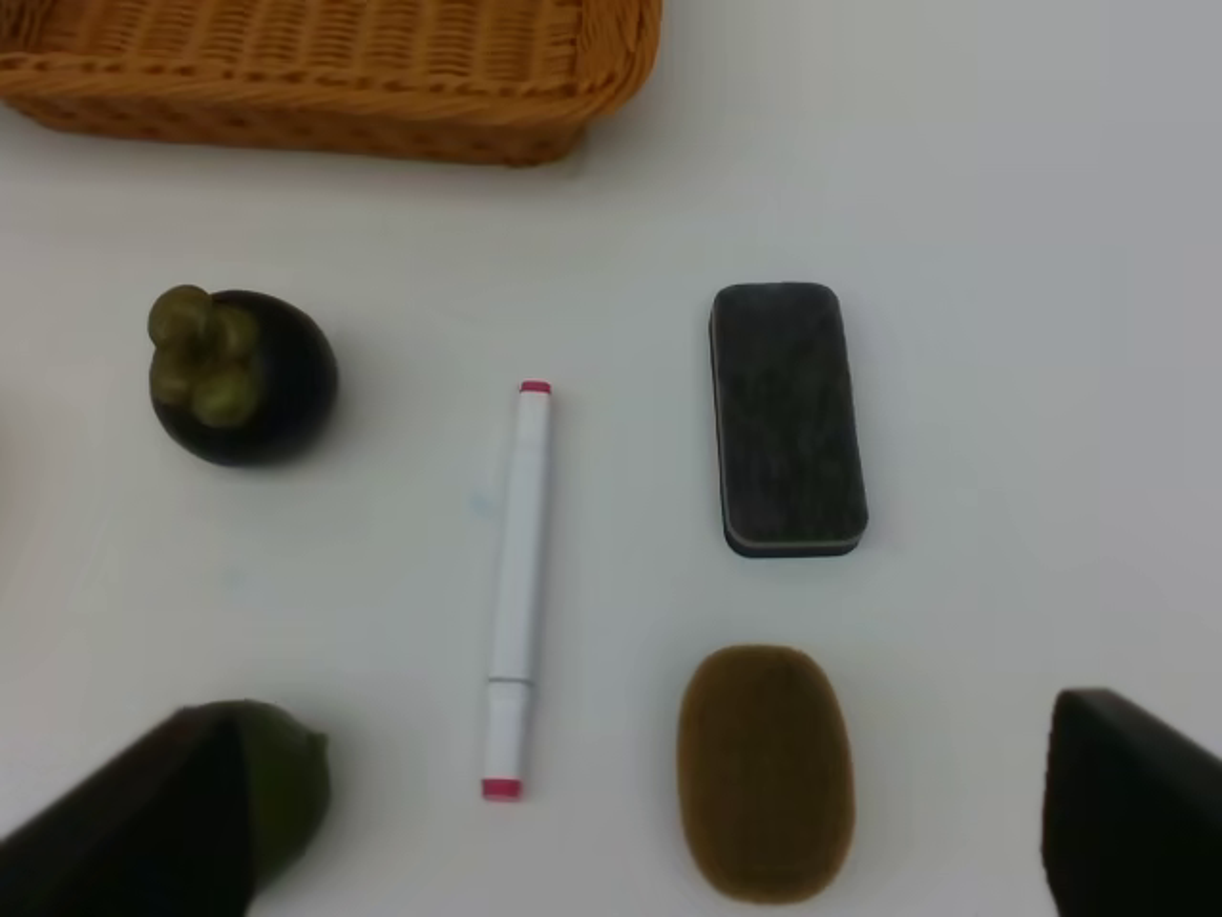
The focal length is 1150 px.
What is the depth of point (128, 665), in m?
0.393
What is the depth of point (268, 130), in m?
0.467
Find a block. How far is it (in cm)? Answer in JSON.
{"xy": [783, 415], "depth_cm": 42.2}
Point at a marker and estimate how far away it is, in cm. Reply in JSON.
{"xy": [512, 583], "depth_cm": 40.1}
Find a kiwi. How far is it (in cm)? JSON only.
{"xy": [764, 770], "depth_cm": 34.3}
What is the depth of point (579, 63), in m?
0.490
